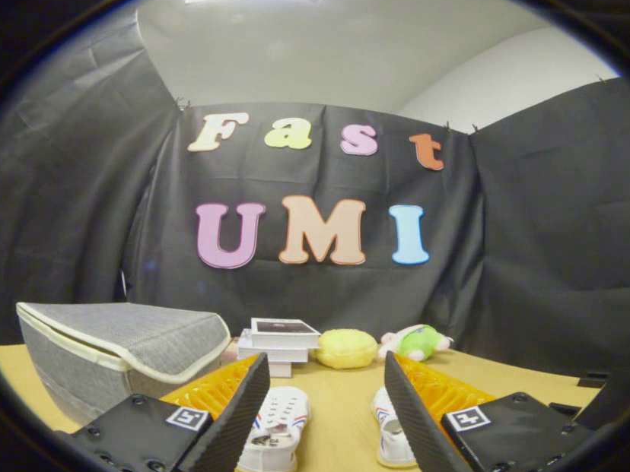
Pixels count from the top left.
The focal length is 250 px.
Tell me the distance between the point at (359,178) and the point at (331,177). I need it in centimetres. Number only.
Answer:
14.6
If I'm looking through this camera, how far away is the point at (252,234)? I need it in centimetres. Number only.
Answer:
109.7
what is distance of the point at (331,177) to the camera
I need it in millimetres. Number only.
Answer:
1219
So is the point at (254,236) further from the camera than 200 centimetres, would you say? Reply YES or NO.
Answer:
NO.
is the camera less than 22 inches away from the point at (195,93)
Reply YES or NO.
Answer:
NO.
